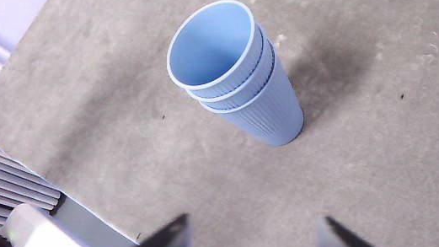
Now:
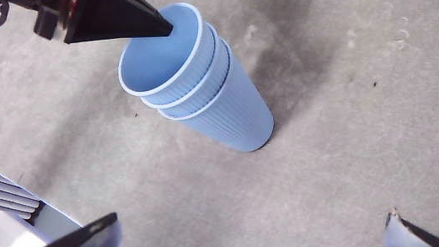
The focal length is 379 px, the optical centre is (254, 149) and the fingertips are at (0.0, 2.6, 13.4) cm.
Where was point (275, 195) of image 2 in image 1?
[298, 201]
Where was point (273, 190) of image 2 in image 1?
[295, 196]
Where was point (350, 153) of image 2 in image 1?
[375, 163]
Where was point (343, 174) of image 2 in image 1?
[367, 183]
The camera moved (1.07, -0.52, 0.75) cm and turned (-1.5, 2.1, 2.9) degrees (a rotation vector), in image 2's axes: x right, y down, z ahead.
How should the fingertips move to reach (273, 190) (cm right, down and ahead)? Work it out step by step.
In image 1: (295, 196)
Lens distortion: small
Without the rotation = (295, 196) rotated by (1.5, -2.1, -2.9) degrees = (283, 184)
Disparity in x = 283 - 273 = 10 px
Pixels from centre = 283 - 254 = 29 px
Depth = (focal length * move right - pixels from centre * move ahead) / disparity = (379 * 1.07 - 29 * 0.75) / 10 = (405.53 - 21.75) / 10 = 383.78 / 10 = 38.4 cm
Right of the camera = (x - centre x) * depth / focal length = (273 - 254) * 38.4 / 379 = 1.9 cm
Down from the camera = (y - centre y) * depth / focal length = (190 - 149) * 38.4 / 379 = 4.2 cm
From the fingertips = (right, down, depth) - fingertips = (1.9, 4.2, 38.4) - (0.0, 2.6, 13.4) = (1.9, 1.6, 25.0) cm
Between the fingers? no
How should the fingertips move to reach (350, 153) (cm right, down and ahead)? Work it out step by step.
In image 1: (375, 163)
Lens distortion: small, but the shift is too small to rely on once the turn is undone
Depth ~ 35.5 cm
Right of the camera = (x - centre x) * depth / focal length = (350 - 254) * 35.5 / 379 = 9.0 cm
Down from the camera = (y - centre y) * depth / focal length = (153 - 149) * 35.5 / 379 = 0.4 cm
From the fingertips = (right, down, depth) - fingertips = (9.0, 0.4, 35.5) - (0.0, 2.6, 13.4) = (9.0, -2.2, 22.1) cm
Between the fingers? no
